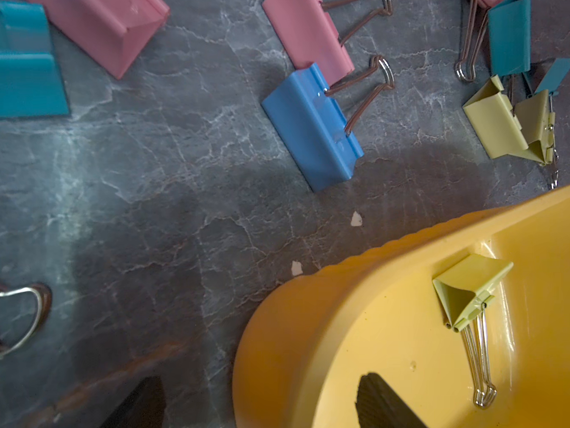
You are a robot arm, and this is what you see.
Which side of the pink clip @ column 109, row 15 is the inner side, facing the teal binder clip @ column 509, row 17, in the image, right or left?
Options: left | right
Answer: right
If a crop mistakenly cut the teal binder clip @ column 509, row 17 out of the photo, which half was kept, left or right?
Options: left | right
Answer: left
For an observer way out past the teal binder clip @ column 509, row 17 and the pink clip @ column 109, row 15, facing the camera, which would be the background object, the teal binder clip @ column 509, row 17 or the pink clip @ column 109, row 15?
Options: the teal binder clip | the pink clip
Answer: the pink clip
Would a student be correct in claiming the camera is closer to the pink clip @ column 109, row 15 than to the teal binder clip @ column 509, row 17?
Options: no | yes
Answer: yes
